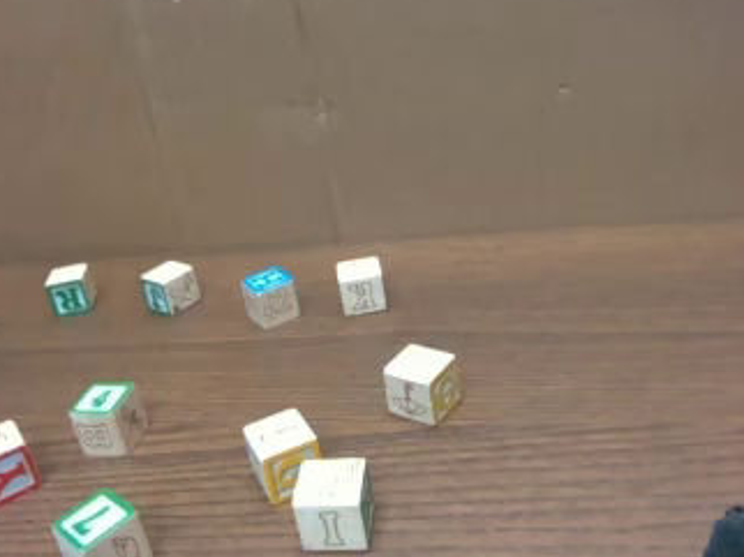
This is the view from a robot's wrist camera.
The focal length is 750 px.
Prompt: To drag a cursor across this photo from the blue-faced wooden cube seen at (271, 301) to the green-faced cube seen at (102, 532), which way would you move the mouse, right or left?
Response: Left.

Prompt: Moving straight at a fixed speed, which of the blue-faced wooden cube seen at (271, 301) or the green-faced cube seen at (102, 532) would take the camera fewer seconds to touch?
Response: The green-faced cube.

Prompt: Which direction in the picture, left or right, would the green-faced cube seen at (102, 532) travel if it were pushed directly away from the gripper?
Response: Left.

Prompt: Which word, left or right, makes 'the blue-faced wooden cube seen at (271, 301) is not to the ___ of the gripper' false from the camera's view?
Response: Left.

